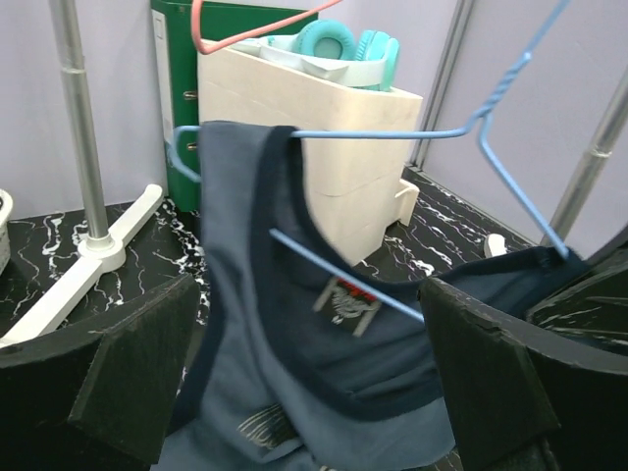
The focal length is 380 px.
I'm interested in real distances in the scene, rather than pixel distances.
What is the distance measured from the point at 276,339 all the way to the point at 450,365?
0.178 metres

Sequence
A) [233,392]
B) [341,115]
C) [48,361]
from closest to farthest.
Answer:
1. [48,361]
2. [233,392]
3. [341,115]

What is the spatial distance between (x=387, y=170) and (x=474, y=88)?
484 mm

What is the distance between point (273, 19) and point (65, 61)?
0.331 metres

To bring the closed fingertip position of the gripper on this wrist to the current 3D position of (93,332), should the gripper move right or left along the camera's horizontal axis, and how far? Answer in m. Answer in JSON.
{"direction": "left", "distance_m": 0.048}

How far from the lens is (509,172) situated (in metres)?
0.837

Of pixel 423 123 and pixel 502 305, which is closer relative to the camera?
pixel 502 305

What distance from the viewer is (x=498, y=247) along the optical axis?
0.670 m

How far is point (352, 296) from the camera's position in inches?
11.34

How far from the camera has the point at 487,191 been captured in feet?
2.928

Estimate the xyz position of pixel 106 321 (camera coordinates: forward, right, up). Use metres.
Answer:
(0.093, -0.051, -0.020)

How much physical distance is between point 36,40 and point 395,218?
0.599m

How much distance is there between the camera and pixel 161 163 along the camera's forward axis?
667 millimetres

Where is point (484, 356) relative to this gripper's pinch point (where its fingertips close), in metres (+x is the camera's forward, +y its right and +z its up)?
(-0.063, 0.040, -0.007)

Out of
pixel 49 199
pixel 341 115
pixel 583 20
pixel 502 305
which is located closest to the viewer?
pixel 502 305

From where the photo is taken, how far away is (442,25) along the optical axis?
841 mm

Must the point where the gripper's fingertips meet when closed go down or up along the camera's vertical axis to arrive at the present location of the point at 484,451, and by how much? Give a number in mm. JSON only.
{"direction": "down", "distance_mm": 28}

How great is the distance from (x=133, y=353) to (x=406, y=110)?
477mm

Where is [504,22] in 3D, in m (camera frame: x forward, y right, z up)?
(0.772, 0.387, 0.443)

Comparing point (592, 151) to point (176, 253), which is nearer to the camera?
point (592, 151)

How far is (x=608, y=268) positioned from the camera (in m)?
0.210

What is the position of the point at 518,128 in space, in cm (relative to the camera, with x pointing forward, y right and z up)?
(79.8, 42.8, 23.4)

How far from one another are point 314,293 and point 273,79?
27.7 cm

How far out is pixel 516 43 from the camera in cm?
76.4

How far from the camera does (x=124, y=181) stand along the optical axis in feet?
2.125

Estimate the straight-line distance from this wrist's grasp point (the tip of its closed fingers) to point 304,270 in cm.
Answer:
13.7

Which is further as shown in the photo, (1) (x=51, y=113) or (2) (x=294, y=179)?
(1) (x=51, y=113)
